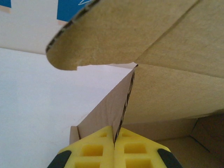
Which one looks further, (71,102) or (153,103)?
(71,102)

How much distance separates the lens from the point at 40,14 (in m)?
0.430

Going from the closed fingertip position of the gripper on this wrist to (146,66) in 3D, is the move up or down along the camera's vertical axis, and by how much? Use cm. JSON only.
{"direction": "up", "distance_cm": 4.5}

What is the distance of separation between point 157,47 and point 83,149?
6.3 cm

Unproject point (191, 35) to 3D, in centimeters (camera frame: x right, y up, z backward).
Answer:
(4.0, 2.4, -6.8)

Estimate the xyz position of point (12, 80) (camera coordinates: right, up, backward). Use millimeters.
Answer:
(-237, 9, -325)

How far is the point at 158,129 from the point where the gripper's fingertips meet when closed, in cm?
17.2

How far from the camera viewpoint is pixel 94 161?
58 mm

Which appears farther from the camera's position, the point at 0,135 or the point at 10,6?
the point at 10,6

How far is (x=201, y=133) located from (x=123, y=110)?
27.7 cm

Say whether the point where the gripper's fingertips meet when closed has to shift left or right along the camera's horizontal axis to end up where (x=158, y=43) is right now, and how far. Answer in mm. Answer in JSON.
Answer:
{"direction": "right", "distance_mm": 21}

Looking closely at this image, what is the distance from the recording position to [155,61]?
0.267 ft

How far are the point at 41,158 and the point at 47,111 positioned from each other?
99mm

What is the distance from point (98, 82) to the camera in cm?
43.0

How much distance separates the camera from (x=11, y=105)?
260 mm

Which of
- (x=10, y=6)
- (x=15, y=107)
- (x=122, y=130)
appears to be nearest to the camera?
(x=122, y=130)

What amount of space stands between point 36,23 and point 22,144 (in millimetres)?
386

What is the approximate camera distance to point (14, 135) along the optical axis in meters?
0.212

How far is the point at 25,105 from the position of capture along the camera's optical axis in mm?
270

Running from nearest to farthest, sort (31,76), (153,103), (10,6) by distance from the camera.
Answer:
(153,103) < (31,76) < (10,6)

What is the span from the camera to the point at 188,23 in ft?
0.198

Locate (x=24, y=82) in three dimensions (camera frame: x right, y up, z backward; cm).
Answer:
(-21.1, 0.2, -32.8)

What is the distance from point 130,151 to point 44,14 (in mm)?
496

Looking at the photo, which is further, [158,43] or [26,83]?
[26,83]

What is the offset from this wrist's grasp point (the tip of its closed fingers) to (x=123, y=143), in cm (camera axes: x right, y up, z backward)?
(0.4, 0.4, 2.3)

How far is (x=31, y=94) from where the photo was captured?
0.984 feet

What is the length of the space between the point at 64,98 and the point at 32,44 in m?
0.279
